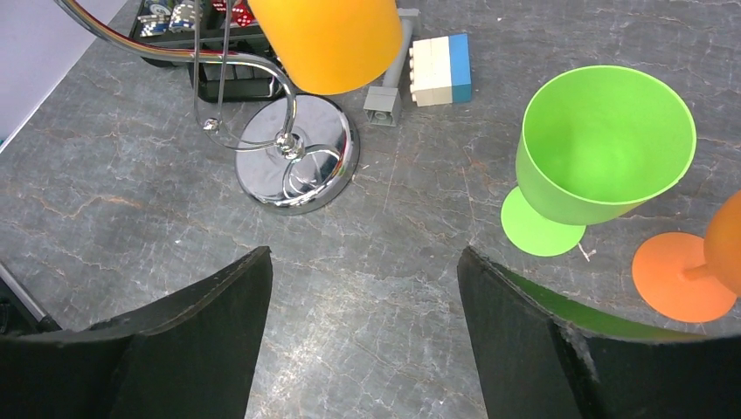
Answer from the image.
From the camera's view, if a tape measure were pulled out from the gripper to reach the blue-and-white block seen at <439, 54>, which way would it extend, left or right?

right

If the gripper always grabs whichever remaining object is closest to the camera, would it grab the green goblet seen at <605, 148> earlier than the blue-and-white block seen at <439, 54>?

yes

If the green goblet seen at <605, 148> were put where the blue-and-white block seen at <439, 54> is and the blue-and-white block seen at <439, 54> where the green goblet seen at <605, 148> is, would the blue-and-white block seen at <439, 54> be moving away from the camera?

no

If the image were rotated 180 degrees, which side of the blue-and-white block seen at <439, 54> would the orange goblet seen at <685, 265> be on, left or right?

left

